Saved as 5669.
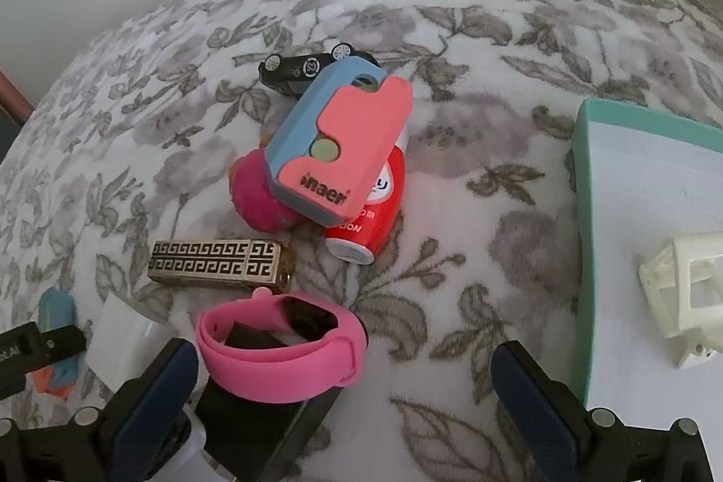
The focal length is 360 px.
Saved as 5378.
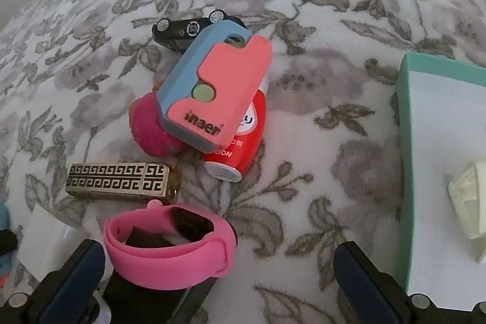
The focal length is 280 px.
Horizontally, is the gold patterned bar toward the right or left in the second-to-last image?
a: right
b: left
b
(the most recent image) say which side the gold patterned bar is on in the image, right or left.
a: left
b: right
a
